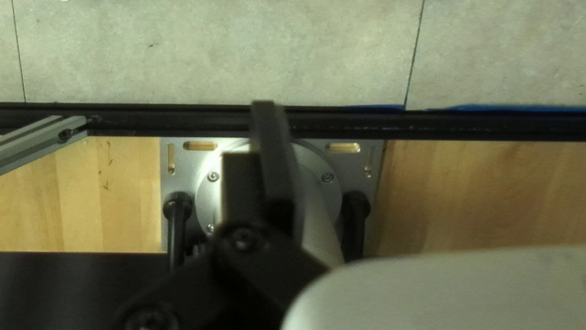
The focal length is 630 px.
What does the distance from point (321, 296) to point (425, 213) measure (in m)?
0.530

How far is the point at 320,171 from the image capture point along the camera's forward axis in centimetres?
54.2

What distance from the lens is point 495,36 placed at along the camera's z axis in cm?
50.4

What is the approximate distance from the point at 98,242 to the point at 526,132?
0.378 metres

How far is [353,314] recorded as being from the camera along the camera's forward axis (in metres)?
0.078

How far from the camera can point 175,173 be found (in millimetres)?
533

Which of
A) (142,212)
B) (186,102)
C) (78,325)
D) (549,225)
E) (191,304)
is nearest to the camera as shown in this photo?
(191,304)

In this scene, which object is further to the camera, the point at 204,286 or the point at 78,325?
the point at 78,325

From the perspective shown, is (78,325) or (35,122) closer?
(35,122)

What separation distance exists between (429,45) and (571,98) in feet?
0.428

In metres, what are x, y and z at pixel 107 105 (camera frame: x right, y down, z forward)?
(-0.149, -0.047, 0.493)

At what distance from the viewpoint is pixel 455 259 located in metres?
0.086

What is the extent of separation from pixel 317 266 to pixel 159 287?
2.6cm

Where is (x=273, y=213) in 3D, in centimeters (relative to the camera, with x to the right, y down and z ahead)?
(-0.4, 0.8, 11.3)

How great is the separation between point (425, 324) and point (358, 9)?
423 millimetres

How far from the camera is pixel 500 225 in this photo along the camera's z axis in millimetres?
617

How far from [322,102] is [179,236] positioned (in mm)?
168

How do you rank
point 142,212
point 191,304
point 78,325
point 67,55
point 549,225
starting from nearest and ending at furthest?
point 191,304, point 67,55, point 142,212, point 549,225, point 78,325

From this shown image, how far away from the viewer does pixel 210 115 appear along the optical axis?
1.652ft

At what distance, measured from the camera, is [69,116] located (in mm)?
480

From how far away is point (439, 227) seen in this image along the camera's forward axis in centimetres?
61.0

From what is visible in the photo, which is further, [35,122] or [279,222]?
[35,122]

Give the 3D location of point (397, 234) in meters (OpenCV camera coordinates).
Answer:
(0.093, 0.062, 0.608)
